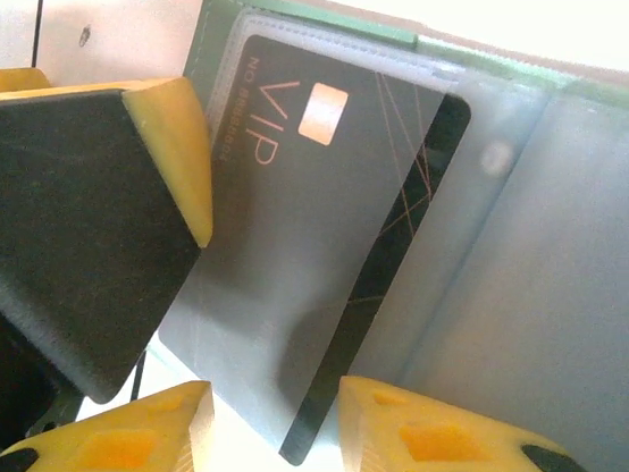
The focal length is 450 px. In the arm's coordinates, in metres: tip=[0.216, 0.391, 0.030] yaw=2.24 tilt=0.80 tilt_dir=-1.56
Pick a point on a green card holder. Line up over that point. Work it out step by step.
Green card holder: at (537, 336)
Spot straight below the gripper: (304, 388)
Offset right in the picture ≈ 0.045 m
Offset up in the picture ≈ 0.017 m
Picture right, in the arm's axes = (cos(yaw), sin(yaw)) = (cos(2.24), sin(2.24)) = (-0.620, 0.784)
Picture up, in the arm's axes = (-sin(yaw), cos(yaw)) = (-0.784, -0.620)
Move = offset right · picture right + offset up · picture up = 0.045 · (-0.620, 0.784) + 0.017 · (-0.784, -0.620) = (-0.041, 0.025) m
Target = tip + move = (0.216, 0.391) + (-0.041, 0.025) = (0.175, 0.416) m
Distance to move = √((-0.041)² + 0.025²) = 0.048 m
Already lined up (within 0.02 m)? 0.048 ≥ 0.02, so no
